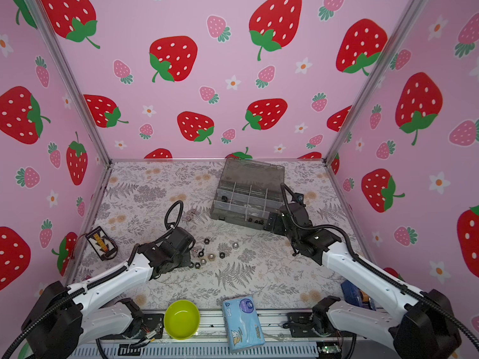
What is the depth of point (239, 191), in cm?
110.8
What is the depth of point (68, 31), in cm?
79.9
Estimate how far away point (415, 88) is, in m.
0.753
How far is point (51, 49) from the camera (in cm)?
81.3
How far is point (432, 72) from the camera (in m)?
0.706
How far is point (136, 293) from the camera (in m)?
0.821
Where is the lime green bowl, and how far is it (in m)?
(182, 318), 0.763 m
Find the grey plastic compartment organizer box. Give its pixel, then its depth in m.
(251, 185), 1.149 m
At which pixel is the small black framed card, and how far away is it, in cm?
(100, 241), 92.6 cm
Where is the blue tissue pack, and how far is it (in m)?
(243, 327), 0.692 m
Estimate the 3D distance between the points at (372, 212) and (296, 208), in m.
0.521
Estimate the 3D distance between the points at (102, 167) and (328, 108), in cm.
115.6
